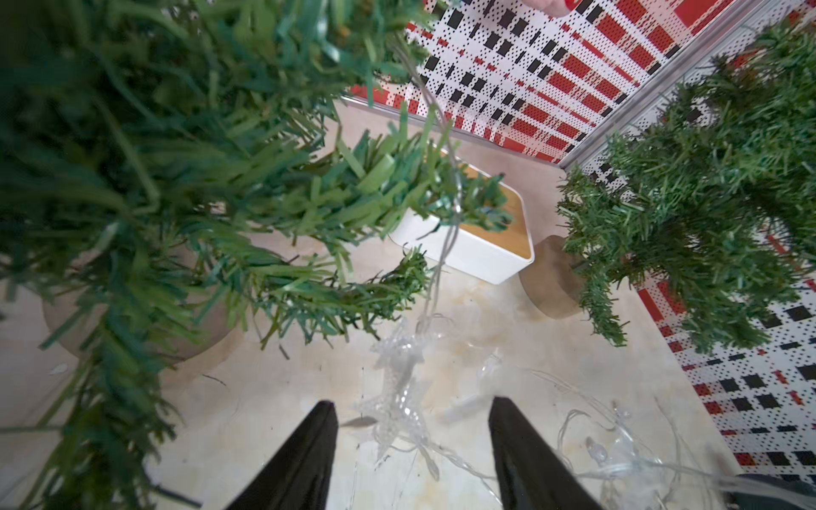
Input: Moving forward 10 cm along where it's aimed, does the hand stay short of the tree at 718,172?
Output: Yep.
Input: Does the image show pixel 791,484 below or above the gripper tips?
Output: Below.
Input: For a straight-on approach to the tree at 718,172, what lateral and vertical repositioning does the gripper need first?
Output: Right: 25.4 cm / up: 3.6 cm.
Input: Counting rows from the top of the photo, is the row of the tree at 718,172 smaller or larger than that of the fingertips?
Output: Smaller.
